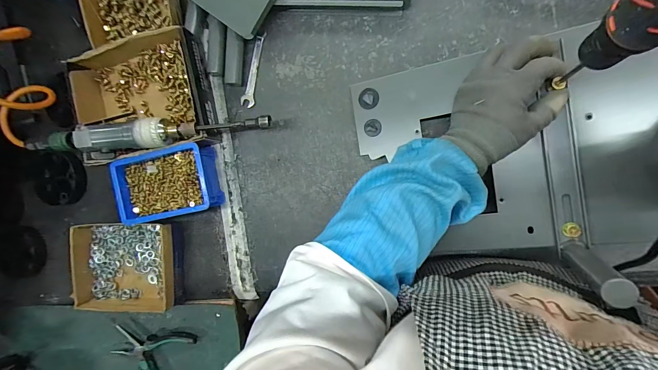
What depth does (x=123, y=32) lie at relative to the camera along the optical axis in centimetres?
51.6

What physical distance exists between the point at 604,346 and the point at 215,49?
53.7 cm

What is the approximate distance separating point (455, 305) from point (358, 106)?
0.990 feet

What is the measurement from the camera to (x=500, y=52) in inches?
13.26

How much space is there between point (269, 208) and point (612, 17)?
41.7 centimetres

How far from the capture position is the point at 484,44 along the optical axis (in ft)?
1.376

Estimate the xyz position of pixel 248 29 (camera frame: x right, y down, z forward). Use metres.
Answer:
(-0.112, -0.217, 0.438)

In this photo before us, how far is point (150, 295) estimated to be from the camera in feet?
1.636

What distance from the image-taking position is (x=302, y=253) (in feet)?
0.964

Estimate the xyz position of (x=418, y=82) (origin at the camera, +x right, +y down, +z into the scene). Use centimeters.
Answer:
(11.8, -13.4, 41.2)

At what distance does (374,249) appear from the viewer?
0.288 metres

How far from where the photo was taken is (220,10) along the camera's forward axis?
44.5 centimetres

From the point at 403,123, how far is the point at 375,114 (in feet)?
0.132

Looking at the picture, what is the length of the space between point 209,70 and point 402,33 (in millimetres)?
289

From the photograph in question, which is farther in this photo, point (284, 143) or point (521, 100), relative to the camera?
point (284, 143)

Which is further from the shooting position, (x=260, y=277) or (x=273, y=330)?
(x=260, y=277)

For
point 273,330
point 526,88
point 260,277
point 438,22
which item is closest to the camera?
point 273,330

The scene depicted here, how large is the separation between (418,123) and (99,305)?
57.2cm

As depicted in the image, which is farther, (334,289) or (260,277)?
(260,277)

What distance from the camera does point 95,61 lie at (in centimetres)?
50.5

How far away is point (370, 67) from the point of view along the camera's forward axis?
0.450 metres

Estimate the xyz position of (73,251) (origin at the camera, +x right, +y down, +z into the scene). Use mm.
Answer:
(-387, 101, 477)

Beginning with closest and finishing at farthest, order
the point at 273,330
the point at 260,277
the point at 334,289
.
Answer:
1. the point at 273,330
2. the point at 334,289
3. the point at 260,277
